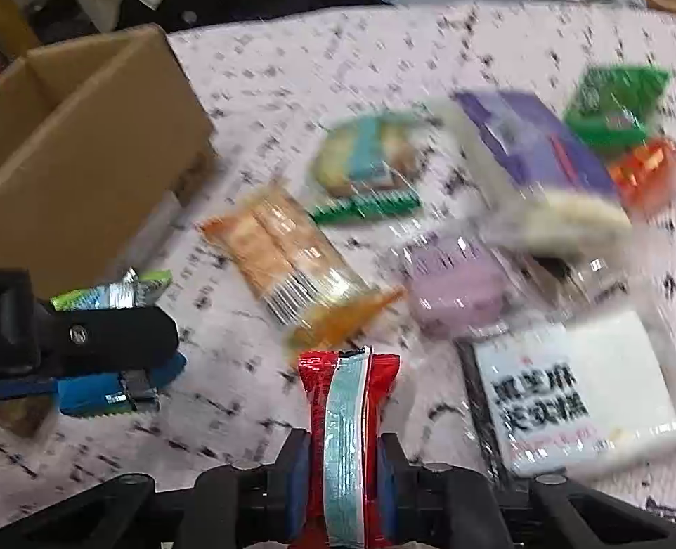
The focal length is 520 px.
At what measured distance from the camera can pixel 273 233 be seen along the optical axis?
0.223 meters

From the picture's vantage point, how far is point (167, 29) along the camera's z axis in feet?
4.202

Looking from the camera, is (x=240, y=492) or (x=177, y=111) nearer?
(x=240, y=492)

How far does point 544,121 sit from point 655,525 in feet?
0.566

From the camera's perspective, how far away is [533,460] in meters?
0.129

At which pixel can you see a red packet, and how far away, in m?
(346, 451), 0.118 m

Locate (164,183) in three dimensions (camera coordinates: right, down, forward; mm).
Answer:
(-90, -49, 261)

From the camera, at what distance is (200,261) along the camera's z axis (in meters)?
0.259

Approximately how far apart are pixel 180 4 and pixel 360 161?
131.1cm

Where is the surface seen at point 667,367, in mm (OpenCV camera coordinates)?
(108, 29, 145)

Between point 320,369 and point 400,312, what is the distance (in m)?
0.070

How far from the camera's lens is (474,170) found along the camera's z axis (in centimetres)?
23.7

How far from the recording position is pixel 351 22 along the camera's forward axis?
36.3 centimetres

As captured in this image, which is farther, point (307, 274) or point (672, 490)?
point (307, 274)

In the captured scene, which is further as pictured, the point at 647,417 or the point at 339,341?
the point at 339,341

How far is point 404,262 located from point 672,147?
12.4 cm

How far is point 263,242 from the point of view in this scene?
0.731 feet

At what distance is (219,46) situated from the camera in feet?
1.339
